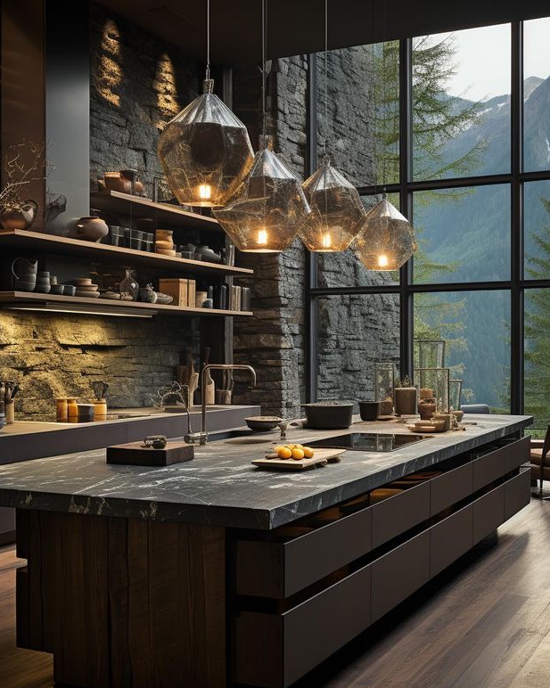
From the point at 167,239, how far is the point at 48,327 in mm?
1348

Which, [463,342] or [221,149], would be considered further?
[463,342]

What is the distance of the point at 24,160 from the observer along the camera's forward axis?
18.1ft

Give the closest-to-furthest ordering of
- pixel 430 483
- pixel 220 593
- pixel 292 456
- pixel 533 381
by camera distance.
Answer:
pixel 220 593, pixel 292 456, pixel 430 483, pixel 533 381

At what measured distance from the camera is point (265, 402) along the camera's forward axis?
8.51 metres

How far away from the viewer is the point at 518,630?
3.61m

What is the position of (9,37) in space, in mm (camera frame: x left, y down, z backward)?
(1734, -1998, -5537)

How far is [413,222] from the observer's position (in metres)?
8.62

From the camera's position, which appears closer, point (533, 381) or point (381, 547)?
point (381, 547)

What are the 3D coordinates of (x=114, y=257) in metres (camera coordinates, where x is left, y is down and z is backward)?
(1.20, -0.65, -6.35)

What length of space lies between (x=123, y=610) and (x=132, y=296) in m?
3.81

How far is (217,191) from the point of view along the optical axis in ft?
10.4

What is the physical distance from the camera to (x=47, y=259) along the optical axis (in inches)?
228

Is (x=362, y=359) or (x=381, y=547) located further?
(x=362, y=359)

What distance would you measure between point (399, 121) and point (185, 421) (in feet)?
13.4

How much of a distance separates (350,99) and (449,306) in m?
2.38

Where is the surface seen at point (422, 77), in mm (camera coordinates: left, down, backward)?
(-1479, -2687, -8641)

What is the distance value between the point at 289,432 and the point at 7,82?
300cm

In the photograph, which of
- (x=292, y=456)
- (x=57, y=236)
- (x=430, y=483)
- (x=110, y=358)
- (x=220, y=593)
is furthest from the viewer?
(x=110, y=358)

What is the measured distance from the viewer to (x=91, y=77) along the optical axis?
21.7 ft

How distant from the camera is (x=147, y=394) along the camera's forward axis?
7.27 metres

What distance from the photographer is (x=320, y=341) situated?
29.3 ft

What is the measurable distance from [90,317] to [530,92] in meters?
4.77
